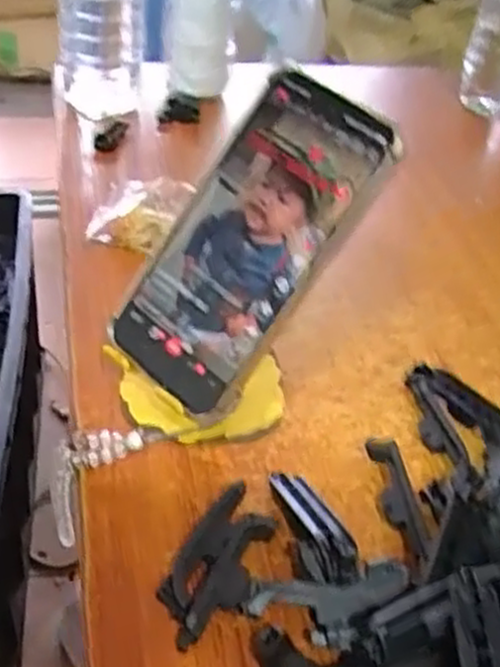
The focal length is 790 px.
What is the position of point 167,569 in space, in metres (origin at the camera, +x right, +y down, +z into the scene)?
(-0.037, 0.106, 0.354)

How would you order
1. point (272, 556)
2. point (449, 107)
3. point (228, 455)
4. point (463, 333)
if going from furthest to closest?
point (449, 107) > point (463, 333) > point (228, 455) > point (272, 556)

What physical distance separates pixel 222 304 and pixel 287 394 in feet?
0.295

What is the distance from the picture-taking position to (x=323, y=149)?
14.77 inches

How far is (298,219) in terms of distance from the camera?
1.248 ft

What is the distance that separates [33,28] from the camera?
2.181 meters

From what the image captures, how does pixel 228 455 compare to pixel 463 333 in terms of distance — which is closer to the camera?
pixel 228 455

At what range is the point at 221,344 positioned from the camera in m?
0.388

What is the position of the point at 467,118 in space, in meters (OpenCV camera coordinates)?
(0.224, -0.221, 0.822)

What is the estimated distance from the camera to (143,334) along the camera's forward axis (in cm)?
40.4

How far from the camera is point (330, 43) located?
104.4cm

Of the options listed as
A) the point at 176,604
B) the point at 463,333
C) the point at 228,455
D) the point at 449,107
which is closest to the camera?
the point at 176,604

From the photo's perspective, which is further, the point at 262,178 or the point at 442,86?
the point at 442,86

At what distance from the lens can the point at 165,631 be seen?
334 millimetres

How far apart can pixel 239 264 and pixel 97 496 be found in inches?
5.23

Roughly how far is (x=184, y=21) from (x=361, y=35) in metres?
0.399

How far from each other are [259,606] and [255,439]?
0.356 feet

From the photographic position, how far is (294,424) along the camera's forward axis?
43.8 cm

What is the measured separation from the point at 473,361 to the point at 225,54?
385mm

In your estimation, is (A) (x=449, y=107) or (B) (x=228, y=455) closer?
(B) (x=228, y=455)

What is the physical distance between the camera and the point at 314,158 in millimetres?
376

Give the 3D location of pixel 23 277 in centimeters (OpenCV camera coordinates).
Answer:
(-29.4, -7.3, 101.3)

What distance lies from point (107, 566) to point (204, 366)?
0.104 m
